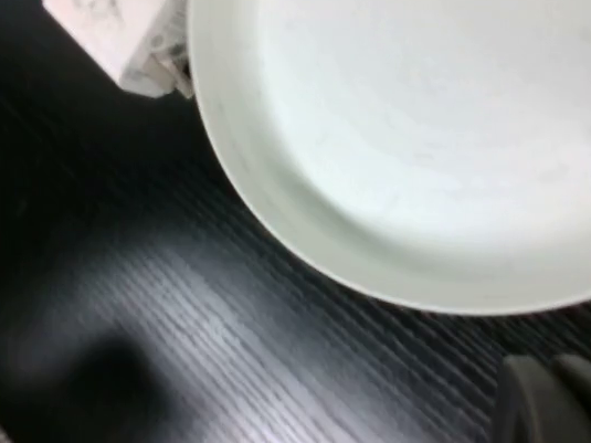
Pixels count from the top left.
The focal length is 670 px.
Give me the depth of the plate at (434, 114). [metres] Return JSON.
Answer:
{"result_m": 0.22}
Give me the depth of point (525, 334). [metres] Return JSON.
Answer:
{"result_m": 0.21}
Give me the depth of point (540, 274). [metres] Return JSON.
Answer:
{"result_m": 0.20}
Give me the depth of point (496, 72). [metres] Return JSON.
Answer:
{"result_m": 0.21}
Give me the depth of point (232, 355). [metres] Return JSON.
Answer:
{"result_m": 0.26}
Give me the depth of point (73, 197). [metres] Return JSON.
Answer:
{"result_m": 0.29}
